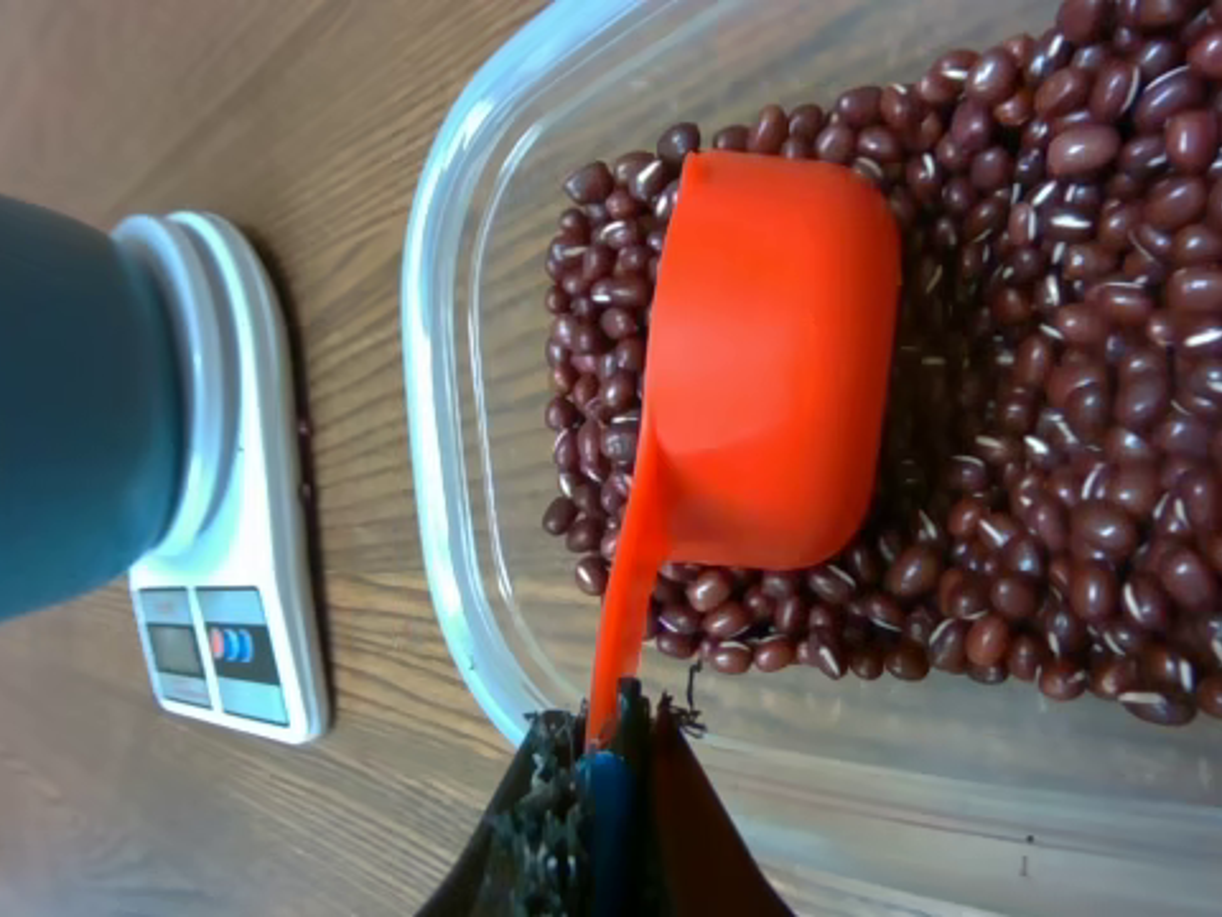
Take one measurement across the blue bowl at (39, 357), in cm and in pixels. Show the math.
Physical span ≈ 13.7 cm
Edge pixels: (27, 205), (55, 601)
Span in the image = √((55 - 27)² + (601 - 205)²) = 397 px
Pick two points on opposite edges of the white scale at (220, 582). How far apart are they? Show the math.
Physical span ≈ 21.3 cm
Edge pixels: (185, 212), (237, 729)
Span in the image = √((237 - 185)² + (729 - 212)²) = 520 px
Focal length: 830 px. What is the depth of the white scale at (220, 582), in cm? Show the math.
Distance from the camera = focal length · physical span / span in the image = 830 · 21.3 / 520 = 34.0 cm
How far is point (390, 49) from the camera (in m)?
0.279
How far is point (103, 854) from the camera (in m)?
0.527
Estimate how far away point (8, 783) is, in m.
0.698
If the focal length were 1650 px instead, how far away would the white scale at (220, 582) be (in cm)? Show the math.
Distance from the camera = focal length · physical span / span in the image = 1650 · 21.3 / 520 = 67.6 cm
